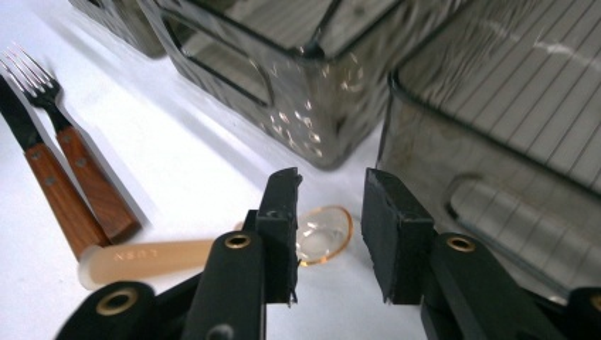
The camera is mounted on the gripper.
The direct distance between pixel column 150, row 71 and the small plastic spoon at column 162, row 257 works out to 15.6 centimetres.
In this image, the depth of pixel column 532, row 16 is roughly 21.3 centimetres.
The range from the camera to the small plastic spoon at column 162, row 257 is 14.4 centimetres.
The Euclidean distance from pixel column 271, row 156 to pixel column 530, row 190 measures 12.7 centimetres.
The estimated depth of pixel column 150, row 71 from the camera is 23.4 centimetres.
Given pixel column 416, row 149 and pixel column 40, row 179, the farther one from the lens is pixel column 40, row 179.
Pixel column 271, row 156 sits 18.1 centimetres from the camera.
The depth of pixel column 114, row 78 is 23.6 centimetres.
